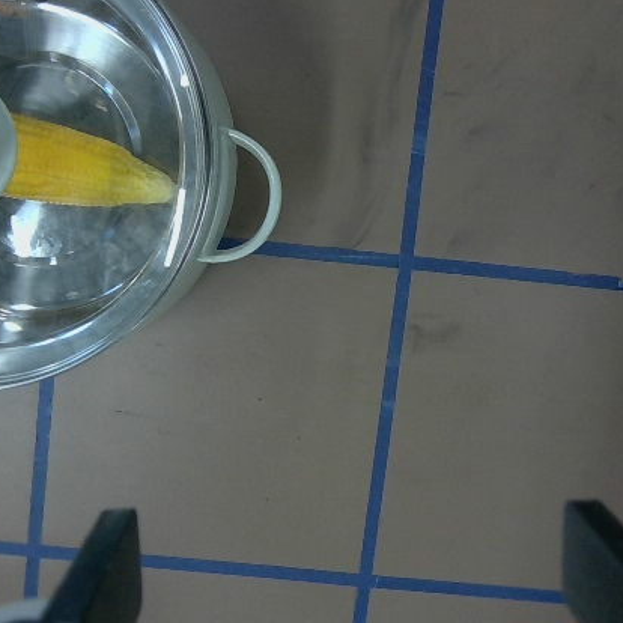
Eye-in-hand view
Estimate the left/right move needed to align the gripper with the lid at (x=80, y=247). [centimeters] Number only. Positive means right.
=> -14.7
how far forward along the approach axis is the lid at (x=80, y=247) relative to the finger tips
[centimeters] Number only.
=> 28.3
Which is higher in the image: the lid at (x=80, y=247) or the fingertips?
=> the lid at (x=80, y=247)
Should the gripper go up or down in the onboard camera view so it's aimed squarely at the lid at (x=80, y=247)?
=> up
